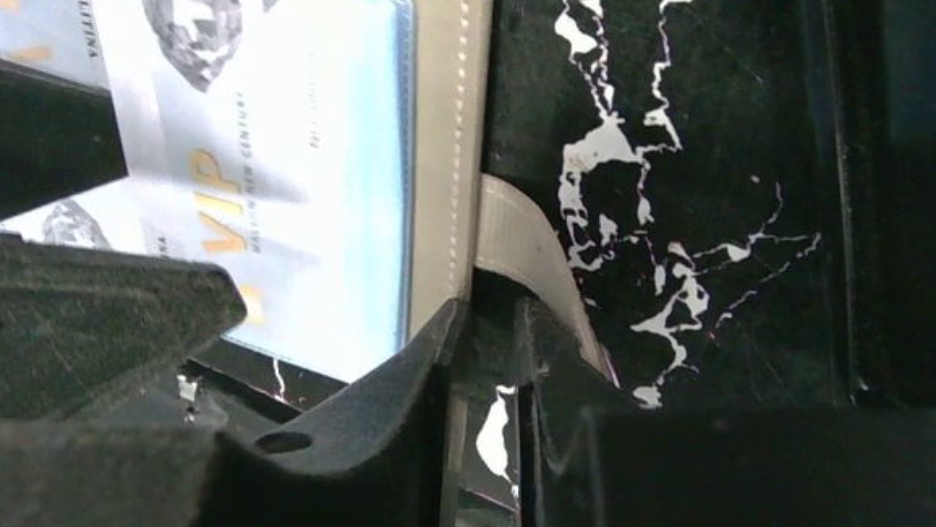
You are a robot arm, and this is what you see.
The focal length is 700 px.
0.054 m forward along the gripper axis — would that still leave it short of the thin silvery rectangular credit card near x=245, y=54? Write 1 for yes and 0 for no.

0

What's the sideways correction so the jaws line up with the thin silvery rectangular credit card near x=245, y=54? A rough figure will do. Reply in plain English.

To be in line with the thin silvery rectangular credit card near x=245, y=54, the fingertips should slide 0.05 m to the left.

